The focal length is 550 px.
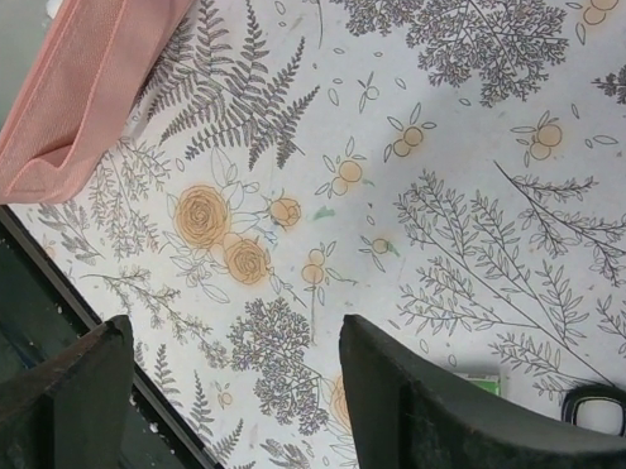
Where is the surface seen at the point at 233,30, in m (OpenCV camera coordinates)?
(-0.047, -0.119, 0.320)

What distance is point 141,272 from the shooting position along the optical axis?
1.177 ft

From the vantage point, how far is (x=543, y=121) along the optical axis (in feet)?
0.88

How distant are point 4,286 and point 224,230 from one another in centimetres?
20.9

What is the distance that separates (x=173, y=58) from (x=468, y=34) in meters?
0.17

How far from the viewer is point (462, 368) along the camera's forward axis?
29.0 centimetres

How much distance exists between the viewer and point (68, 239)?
380mm

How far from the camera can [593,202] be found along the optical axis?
264 mm

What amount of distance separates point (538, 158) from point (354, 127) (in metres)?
0.09

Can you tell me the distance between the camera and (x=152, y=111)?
1.130ft

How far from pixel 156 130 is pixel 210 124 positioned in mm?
41

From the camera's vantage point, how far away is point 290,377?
1.066 ft

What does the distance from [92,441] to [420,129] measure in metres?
0.23

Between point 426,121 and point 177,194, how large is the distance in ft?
0.51

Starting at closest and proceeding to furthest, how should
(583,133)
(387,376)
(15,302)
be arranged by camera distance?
(387,376) → (583,133) → (15,302)

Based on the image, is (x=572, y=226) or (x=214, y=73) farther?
(x=214, y=73)

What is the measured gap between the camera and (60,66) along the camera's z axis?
0.28m

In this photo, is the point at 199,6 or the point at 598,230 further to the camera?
the point at 199,6

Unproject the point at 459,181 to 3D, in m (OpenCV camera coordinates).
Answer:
(0.071, -0.026, 0.283)

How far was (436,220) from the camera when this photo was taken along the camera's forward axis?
288 millimetres

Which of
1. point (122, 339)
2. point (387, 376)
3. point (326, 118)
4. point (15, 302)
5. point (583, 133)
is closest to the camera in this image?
point (387, 376)

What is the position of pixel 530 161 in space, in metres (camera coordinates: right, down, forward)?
(0.100, -0.034, 0.271)
